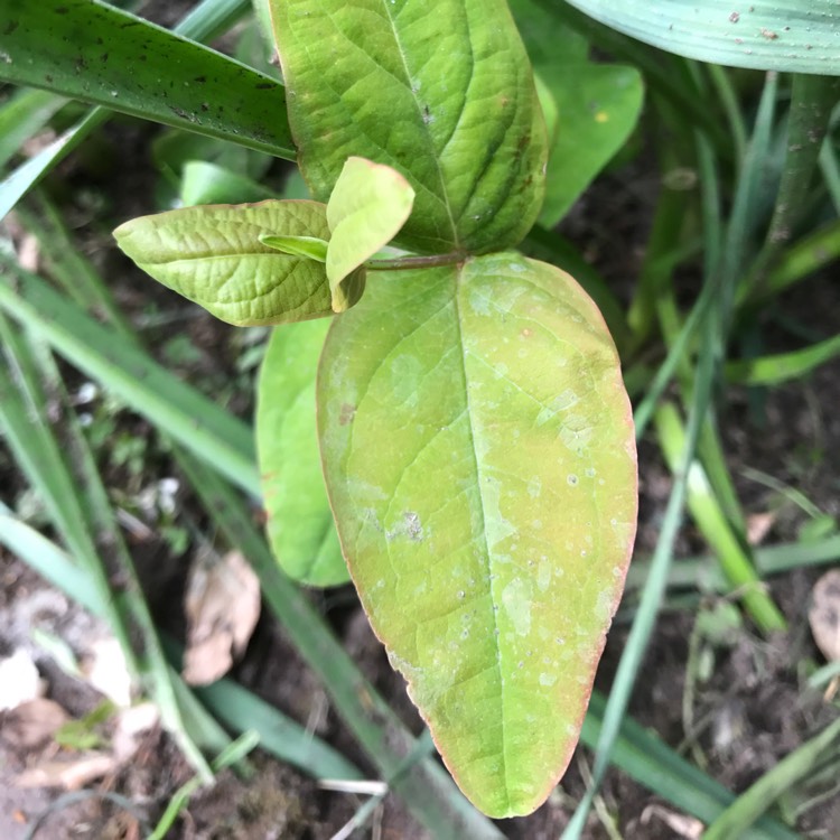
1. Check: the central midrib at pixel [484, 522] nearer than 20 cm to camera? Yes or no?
yes
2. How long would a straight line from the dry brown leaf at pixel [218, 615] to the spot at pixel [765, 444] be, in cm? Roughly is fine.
14 cm
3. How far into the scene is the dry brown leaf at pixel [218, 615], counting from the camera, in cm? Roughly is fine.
25 cm
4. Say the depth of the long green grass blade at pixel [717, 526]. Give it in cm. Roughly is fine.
23 cm
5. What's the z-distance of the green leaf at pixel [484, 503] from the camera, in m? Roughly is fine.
0.15 m
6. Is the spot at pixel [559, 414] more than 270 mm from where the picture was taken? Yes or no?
no
